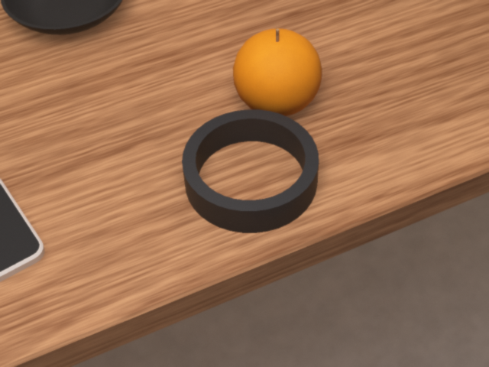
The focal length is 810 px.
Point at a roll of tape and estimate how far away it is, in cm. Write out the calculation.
Location: (244, 131)
Edge pixels: (183, 171), (318, 171)
Span in the image = 318 - 183 = 135 px
Real span ≈ 9.2 cm
Depth = focal length · real span / span in the image = 810 · 9.2 / 135 = 55.2 cm
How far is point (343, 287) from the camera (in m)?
1.575
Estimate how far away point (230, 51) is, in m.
0.666
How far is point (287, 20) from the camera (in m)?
0.691
